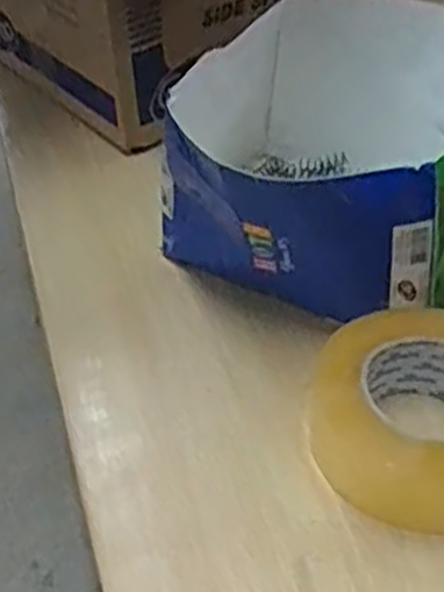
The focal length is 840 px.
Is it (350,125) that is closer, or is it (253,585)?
(253,585)

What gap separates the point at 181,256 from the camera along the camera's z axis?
25.30 inches

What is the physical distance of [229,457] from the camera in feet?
1.67

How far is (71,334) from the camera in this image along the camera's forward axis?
0.61 metres

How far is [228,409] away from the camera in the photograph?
539mm

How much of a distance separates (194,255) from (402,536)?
0.861 ft

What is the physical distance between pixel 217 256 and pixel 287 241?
0.275 ft

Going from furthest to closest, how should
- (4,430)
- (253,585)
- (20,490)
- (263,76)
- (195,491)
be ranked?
(4,430) > (20,490) > (263,76) > (195,491) > (253,585)

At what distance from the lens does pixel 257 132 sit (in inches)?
29.05

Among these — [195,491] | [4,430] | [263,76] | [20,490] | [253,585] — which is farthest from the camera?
[4,430]

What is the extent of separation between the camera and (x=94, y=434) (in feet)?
1.70

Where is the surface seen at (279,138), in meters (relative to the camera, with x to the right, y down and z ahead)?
(0.049, -0.135, 0.748)

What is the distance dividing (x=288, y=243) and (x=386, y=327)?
80mm

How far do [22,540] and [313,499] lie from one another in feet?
3.98

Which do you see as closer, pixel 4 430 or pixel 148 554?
pixel 148 554

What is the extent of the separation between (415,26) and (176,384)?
1.064ft

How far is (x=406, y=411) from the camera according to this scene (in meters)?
0.52

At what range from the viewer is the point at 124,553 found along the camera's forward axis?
45.3 cm

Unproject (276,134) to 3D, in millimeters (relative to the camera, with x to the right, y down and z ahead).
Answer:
(46, -138, 746)

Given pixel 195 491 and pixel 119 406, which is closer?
pixel 195 491

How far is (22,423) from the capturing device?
1892mm

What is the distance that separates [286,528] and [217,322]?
0.588 feet

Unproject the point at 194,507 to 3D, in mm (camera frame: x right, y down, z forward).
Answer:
(-16, 124, 481)
